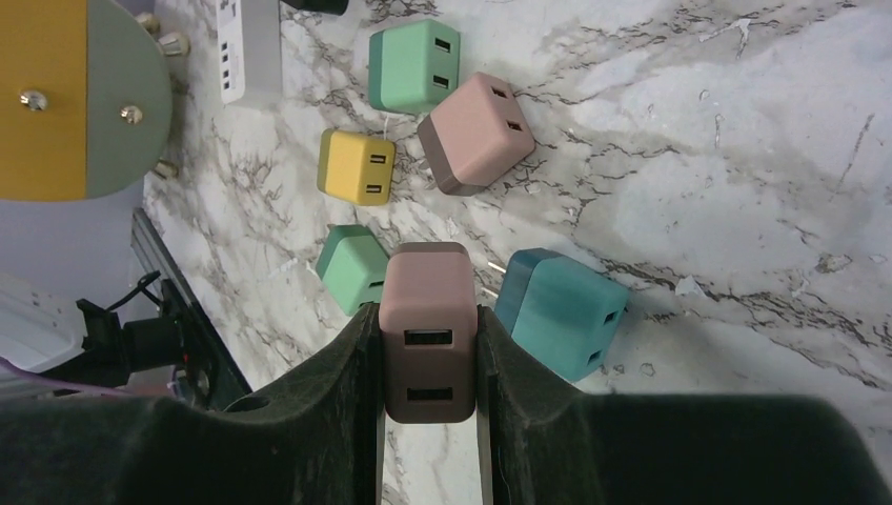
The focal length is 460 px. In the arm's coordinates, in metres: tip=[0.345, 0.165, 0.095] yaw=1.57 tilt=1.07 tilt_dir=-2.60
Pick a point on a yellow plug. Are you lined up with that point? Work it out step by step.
Yellow plug: pixel (358, 155)
Going straight down, the gripper lands at: (526, 297)
Offset right in the image ≈ -0.115 m
Offset up in the image ≈ 0.075 m
Image right, in the arm's axes = (cos(yaw), sin(yaw)) = (cos(1.57), sin(1.57)) = (0.001, 1.000)
Image up, in the arm's axes = (-sin(yaw), cos(yaw)) = (-1.000, 0.001)
Move = offset right × image right + offset up × image up = -0.115 × (0.001, 1.000) + 0.075 × (-1.000, 0.001) = (-0.075, -0.115) m
New position = tip + move = (0.345, 0.165) + (-0.075, -0.115) = (0.270, 0.050) m
Length of the move = √((-0.075)² + (-0.115)²) = 0.137 m
Lined up (within 0.02 m)? 0.137 ≥ 0.02, so no
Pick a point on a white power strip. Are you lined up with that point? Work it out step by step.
White power strip: pixel (249, 47)
Going straight down, the gripper lands at: (526, 297)
Offset right in the image ≈ -0.251 m
Offset up in the image ≈ 0.177 m
Image right, in the arm's axes = (cos(yaw), sin(yaw)) = (cos(1.57), sin(1.57)) = (0.001, 1.000)
Image up, in the arm's axes = (-sin(yaw), cos(yaw)) = (-1.000, 0.001)
Move = offset right × image right + offset up × image up = -0.251 × (0.001, 1.000) + 0.177 × (-1.000, 0.001) = (-0.177, -0.251) m
New position = tip + move = (0.345, 0.165) + (-0.177, -0.251) = (0.168, -0.086) m
Length of the move = √((-0.177)² + (-0.251)²) = 0.307 m
Lined up (within 0.02 m)? 0.307 ≥ 0.02, so no
